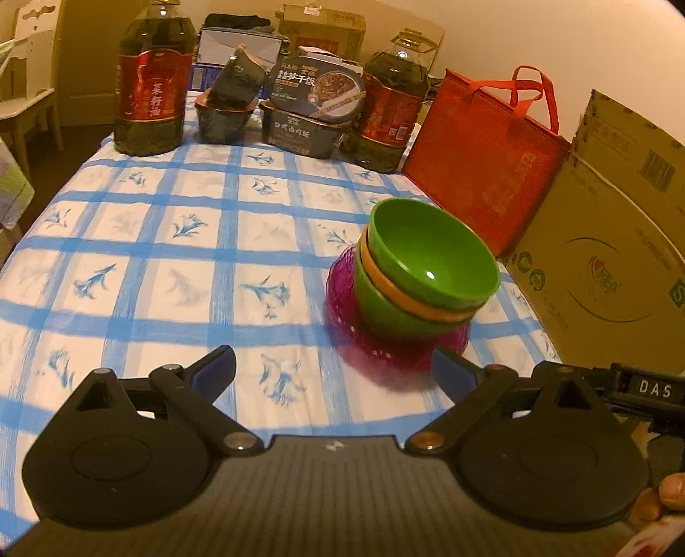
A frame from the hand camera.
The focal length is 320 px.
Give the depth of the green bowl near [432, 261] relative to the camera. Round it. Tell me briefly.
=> Roughly 37cm.
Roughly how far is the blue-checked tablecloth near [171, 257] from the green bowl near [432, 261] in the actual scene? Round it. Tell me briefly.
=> Around 32cm.
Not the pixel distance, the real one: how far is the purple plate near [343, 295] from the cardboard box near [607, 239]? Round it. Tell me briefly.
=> Straight line: 42cm.
